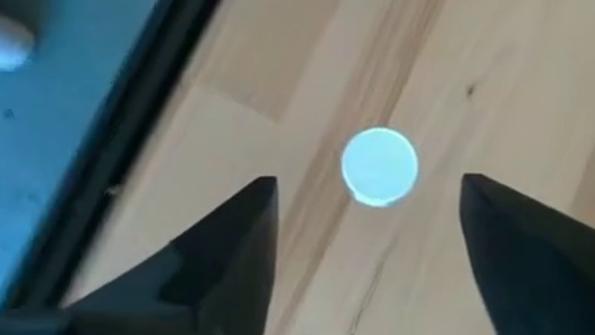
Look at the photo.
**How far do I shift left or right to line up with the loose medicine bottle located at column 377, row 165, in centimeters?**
Right by 0.7 centimetres

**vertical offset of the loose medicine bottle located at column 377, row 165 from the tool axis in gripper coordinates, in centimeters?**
Down by 2.3 centimetres

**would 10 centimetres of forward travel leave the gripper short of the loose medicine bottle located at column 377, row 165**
No

